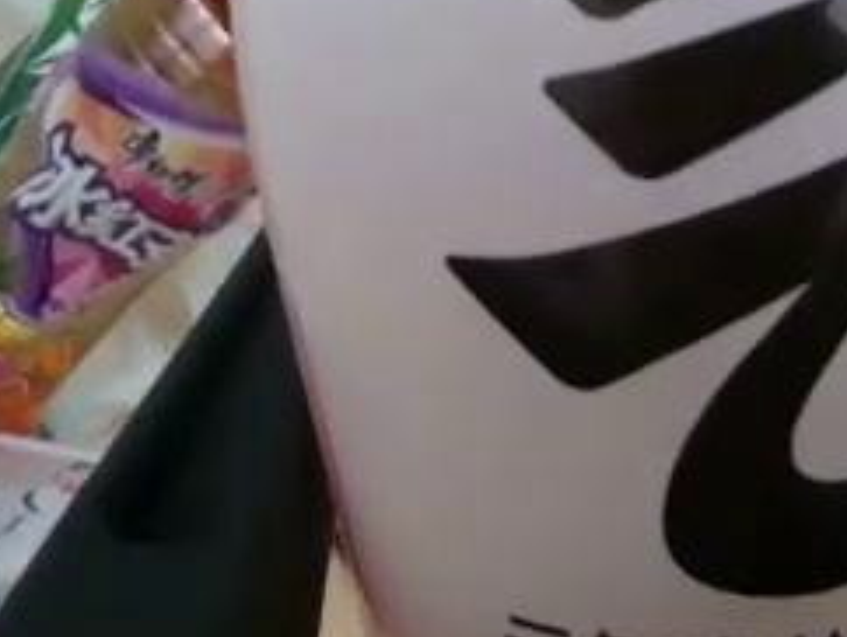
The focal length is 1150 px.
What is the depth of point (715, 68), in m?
0.061
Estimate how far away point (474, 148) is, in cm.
6.5
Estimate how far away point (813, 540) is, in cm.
7.6
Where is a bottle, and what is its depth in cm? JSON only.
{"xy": [117, 183], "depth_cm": 26.3}
